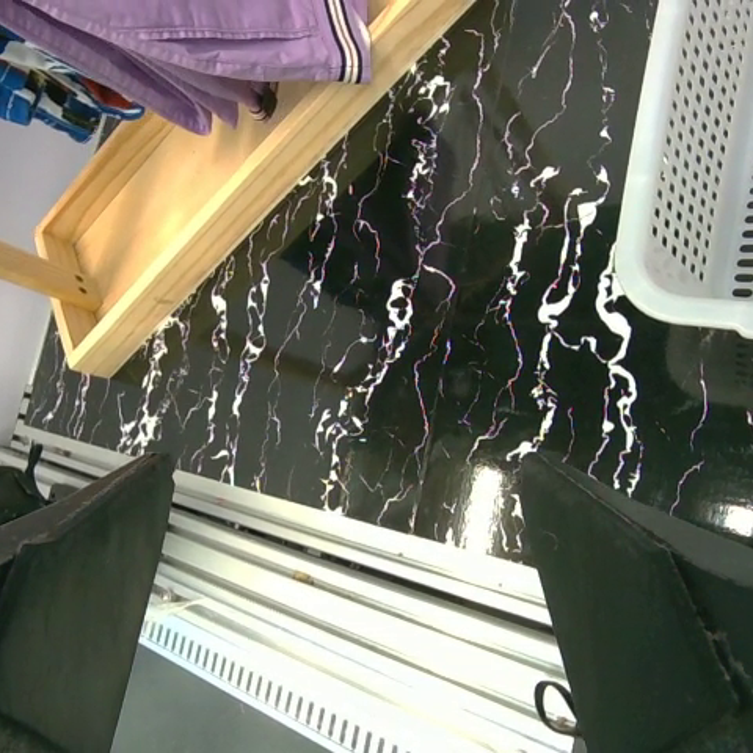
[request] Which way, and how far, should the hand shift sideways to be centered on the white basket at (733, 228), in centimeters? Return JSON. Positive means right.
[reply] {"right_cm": 24.0}
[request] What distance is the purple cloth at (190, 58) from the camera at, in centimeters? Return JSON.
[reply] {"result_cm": 44.2}
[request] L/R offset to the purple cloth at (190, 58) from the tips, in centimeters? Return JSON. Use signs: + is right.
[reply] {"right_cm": -11.3}
